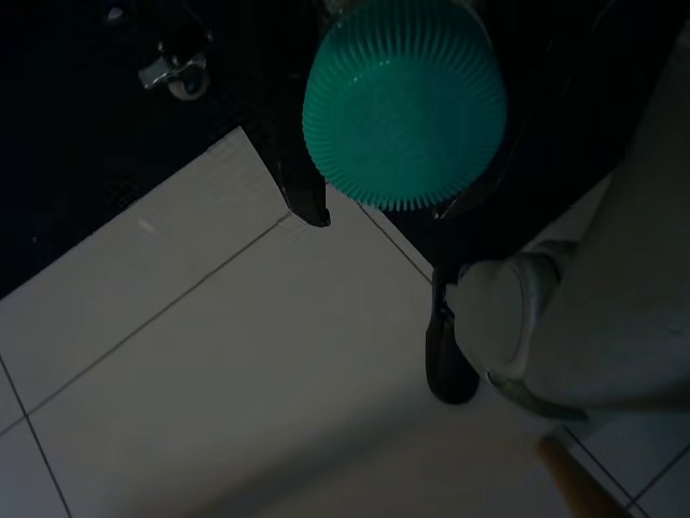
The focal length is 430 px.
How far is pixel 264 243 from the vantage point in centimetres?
68.7

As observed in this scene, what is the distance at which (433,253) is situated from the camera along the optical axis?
654 millimetres

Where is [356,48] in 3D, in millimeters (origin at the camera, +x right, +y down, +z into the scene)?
(2, -31, 61)

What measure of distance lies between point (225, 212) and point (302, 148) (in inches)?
26.06

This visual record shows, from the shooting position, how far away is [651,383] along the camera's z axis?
20.1 cm

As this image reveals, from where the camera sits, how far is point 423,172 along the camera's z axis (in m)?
0.069

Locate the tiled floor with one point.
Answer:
(217, 378)

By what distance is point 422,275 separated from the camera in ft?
2.116

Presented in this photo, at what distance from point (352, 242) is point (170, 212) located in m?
0.313

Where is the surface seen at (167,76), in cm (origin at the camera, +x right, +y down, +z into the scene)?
(-29.4, -31.4, 70.4)

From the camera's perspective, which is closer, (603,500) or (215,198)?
(603,500)

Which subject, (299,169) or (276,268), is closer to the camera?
(299,169)

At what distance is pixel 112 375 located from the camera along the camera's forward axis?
26.04 inches

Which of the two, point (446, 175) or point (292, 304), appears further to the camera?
point (292, 304)

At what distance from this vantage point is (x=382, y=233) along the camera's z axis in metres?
0.672

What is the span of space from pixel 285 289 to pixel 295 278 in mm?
23

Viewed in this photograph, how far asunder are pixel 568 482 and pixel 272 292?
0.450 m

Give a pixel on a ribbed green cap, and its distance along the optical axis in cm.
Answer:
(404,101), 6.2 cm

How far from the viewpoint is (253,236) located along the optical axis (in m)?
0.692
